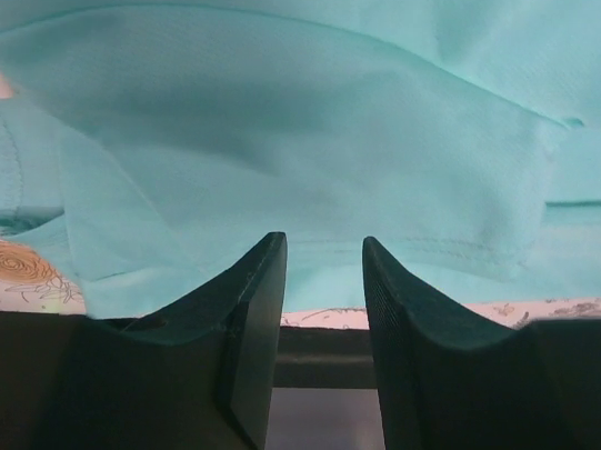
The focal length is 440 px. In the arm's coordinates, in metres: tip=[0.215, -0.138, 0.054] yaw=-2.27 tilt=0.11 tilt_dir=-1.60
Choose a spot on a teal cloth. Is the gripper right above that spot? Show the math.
Teal cloth: at (460, 92)
Where the gripper would land: (312, 161)
Gap right in the picture ~ 0.055 m
Gap up in the picture ~ 0.031 m
Picture right, in the arm's axes = (cos(yaw), sin(yaw)) = (cos(-2.27), sin(-2.27)) = (-0.644, -0.765)
Picture up, in the arm's axes = (-sin(yaw), cos(yaw)) = (0.765, -0.644)
Move = gap right * picture right + gap up * picture up = 0.055 * (-0.644, -0.765) + 0.031 * (0.765, -0.644) = (-0.012, -0.062) m
Goal = tip + move = (0.215, -0.138) + (-0.012, -0.062) = (0.203, -0.200) m
Length of the move = sqrt((-0.012)**2 + (-0.062)**2) = 0.063 m
Lined up (within 0.02 m)? 0.063 >= 0.02, so no
